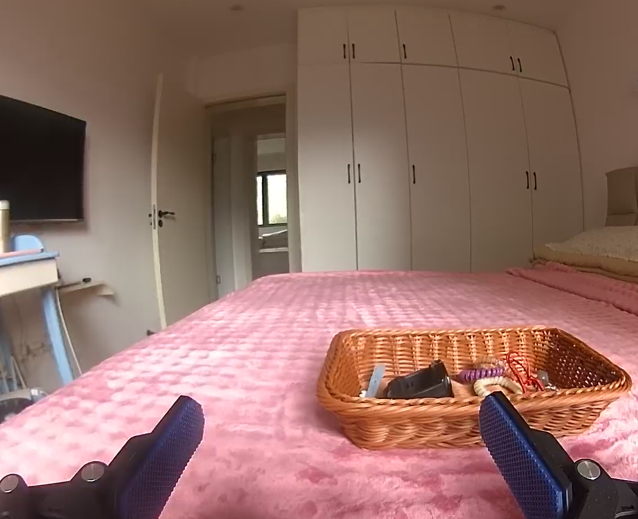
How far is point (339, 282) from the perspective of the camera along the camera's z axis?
4.077 feet

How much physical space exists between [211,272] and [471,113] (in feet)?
8.50

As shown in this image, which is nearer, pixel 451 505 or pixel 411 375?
pixel 451 505

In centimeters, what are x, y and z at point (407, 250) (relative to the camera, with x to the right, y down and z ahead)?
(57.4, -6.6, 220.1)

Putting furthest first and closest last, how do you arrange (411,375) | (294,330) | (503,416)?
(294,330) > (411,375) > (503,416)

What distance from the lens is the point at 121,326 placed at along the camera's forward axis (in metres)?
1.83

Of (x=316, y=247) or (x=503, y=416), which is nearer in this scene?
(x=503, y=416)

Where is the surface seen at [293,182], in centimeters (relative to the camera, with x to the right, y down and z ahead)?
(-19.8, -58.2, 257.4)

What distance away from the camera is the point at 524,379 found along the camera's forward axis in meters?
0.32

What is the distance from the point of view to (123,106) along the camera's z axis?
1829 millimetres

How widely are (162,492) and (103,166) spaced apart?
216.2 cm

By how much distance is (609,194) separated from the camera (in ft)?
4.81

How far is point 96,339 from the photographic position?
63.37 inches

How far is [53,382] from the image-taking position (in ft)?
3.91

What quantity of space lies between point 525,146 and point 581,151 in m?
0.51

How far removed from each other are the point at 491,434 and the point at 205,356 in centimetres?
48.1

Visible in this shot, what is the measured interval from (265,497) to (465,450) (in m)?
0.17

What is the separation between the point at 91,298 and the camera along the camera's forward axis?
1619mm

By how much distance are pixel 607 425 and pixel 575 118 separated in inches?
107.51

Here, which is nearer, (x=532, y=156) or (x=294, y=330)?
(x=294, y=330)

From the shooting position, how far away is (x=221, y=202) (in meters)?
4.02

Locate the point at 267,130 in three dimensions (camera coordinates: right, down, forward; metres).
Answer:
(-0.612, -1.523, 3.868)

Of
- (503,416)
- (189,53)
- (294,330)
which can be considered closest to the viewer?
(503,416)
